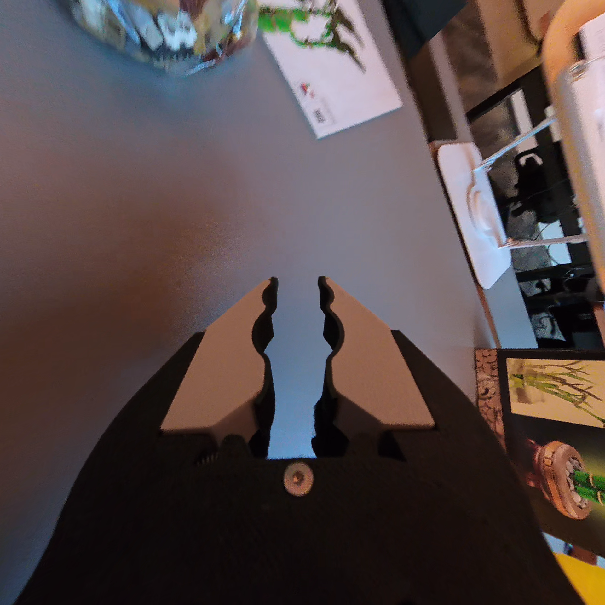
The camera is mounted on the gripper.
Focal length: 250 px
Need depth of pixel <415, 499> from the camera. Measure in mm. Roughly 47 millimeters.
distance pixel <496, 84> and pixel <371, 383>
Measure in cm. The distance is about 470.4 centimeters.
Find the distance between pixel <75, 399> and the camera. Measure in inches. Close to 4.7 inches.
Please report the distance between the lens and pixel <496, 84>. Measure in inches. Looks like 122.8 inches.
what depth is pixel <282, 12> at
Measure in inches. It's roughly 8.9 inches from the lens.
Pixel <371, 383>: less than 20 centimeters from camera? Yes
